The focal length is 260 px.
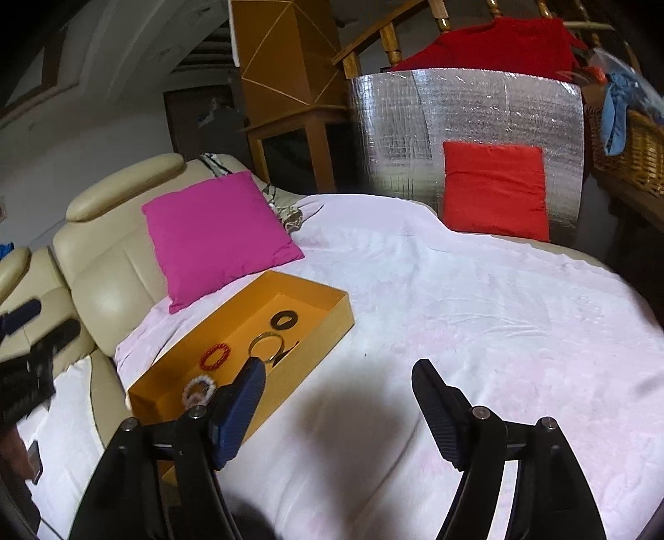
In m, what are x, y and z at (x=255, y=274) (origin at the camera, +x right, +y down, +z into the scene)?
(-0.211, -0.048, 0.642)

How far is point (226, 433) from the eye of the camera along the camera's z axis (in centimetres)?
6.9

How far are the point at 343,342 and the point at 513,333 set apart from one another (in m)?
0.273

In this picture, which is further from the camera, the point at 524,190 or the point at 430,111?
the point at 430,111

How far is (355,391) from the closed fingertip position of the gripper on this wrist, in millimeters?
208

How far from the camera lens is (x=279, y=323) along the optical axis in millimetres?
441

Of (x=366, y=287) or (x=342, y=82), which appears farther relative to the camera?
(x=342, y=82)

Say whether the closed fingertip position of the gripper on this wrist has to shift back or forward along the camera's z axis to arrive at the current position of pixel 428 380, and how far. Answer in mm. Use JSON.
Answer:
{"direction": "back", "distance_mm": 36}

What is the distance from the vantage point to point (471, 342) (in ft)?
1.087

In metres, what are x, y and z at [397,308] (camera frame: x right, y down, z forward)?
(0.106, 0.027, 0.432)

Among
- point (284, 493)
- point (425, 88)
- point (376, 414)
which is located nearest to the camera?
point (284, 493)

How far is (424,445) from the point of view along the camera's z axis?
231 mm

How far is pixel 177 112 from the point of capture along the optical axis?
2940 mm

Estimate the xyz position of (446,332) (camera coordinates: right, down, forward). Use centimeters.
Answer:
(16.9, 6.0, 36.1)

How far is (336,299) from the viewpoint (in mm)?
401

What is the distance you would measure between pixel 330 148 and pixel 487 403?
104.0cm

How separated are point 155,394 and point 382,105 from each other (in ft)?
3.982

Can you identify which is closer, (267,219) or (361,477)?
(361,477)

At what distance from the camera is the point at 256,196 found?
709 mm

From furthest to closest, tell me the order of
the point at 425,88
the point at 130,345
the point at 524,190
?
the point at 425,88, the point at 524,190, the point at 130,345

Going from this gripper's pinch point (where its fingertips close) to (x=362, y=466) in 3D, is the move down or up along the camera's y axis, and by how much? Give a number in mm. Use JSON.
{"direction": "down", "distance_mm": 152}

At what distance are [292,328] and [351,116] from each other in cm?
101.3

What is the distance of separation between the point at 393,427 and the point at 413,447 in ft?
0.117

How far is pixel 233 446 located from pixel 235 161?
4.137 ft

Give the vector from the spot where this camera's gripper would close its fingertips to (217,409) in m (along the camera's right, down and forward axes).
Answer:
(-0.042, 0.004, -0.054)

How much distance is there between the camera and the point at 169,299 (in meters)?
0.607

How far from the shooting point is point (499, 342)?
0.317m
